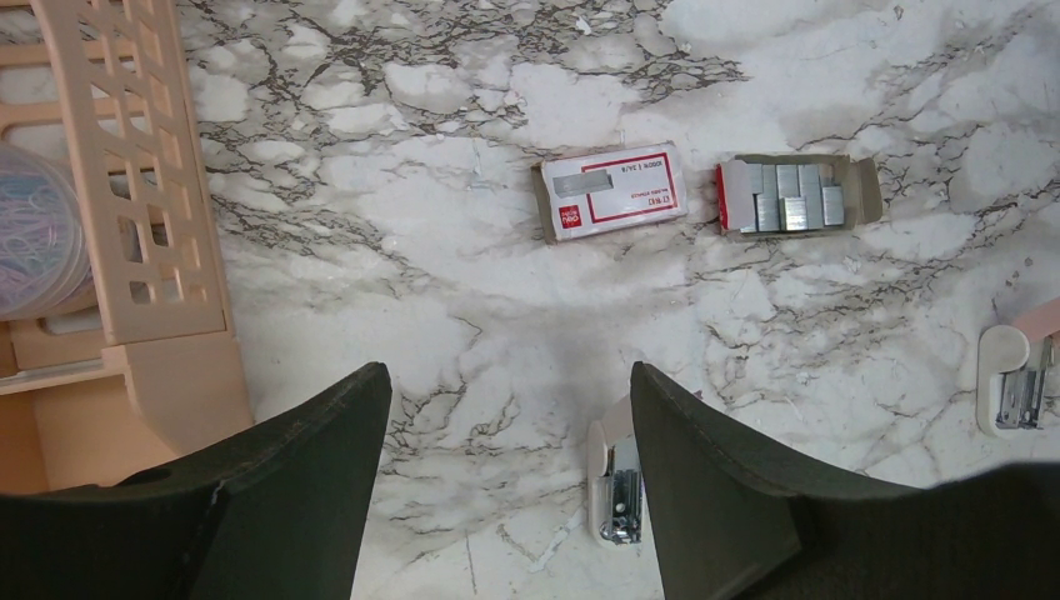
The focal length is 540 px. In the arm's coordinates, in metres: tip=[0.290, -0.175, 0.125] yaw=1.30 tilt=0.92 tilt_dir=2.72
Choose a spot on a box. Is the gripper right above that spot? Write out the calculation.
Box: at (613, 190)
Spot straight below the gripper: (474, 353)
Gap right in the picture ≈ 0.064 m
Gap up in the picture ≈ 0.076 m
Picture right, in the arm's axes = (cos(yaw), sin(yaw)) = (cos(1.30), sin(1.30)) = (0.267, 0.964)
Picture up, in the arm's axes = (-sin(yaw), cos(yaw)) = (-0.964, 0.267)
Move = gap right × picture right + gap up × picture up = 0.064 × (0.267, 0.964) + 0.076 × (-0.964, 0.267) = (-0.056, 0.082) m
New position = tip + move = (0.290, -0.175) + (-0.056, 0.082) = (0.234, -0.093) m
Length of the move = √((-0.056)² + 0.082²) = 0.099 m
Lined up (within 0.02 m)? 0.099 ≥ 0.02, so no
